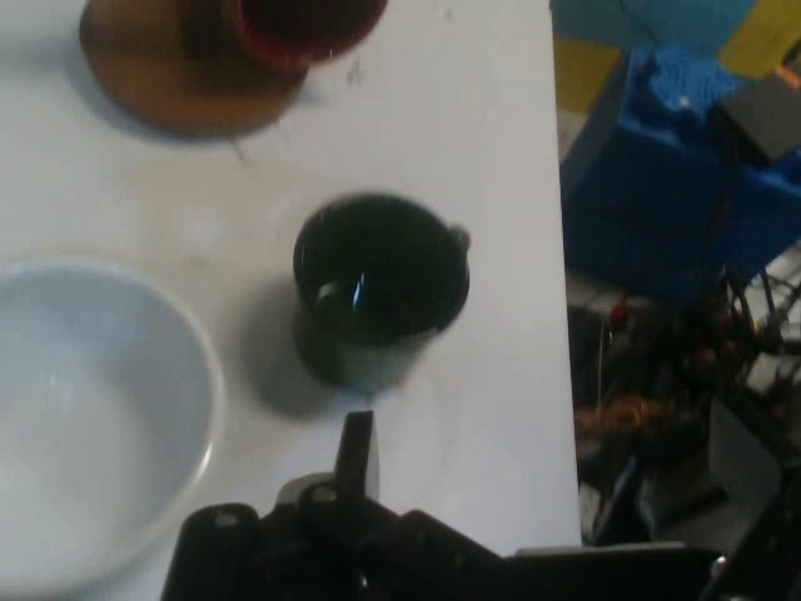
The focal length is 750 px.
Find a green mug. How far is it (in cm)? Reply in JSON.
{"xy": [376, 289], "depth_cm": 42.1}
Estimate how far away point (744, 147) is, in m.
0.859
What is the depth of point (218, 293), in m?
0.429
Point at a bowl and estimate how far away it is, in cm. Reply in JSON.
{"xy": [89, 413], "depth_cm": 36.7}
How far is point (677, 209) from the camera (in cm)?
96.3
